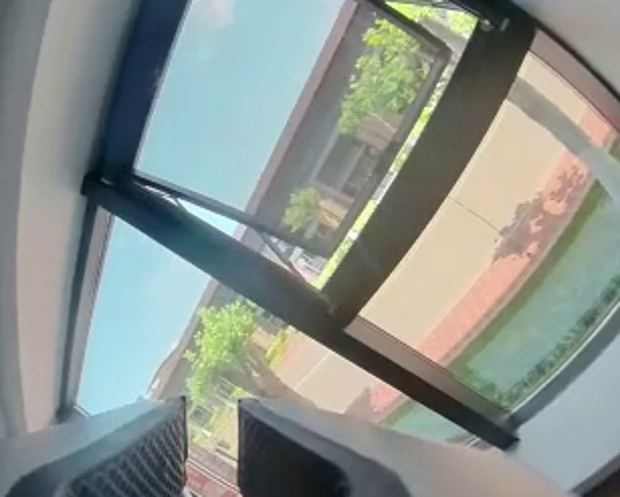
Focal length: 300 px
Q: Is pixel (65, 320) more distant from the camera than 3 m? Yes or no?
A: no
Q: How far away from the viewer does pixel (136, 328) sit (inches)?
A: about 43.9 in
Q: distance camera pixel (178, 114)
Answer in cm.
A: about 79.0 cm
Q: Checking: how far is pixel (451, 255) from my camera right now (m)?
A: about 0.837 m
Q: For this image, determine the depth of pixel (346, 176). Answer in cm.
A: about 82.5 cm
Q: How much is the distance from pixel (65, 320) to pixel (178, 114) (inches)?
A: about 40.6 in
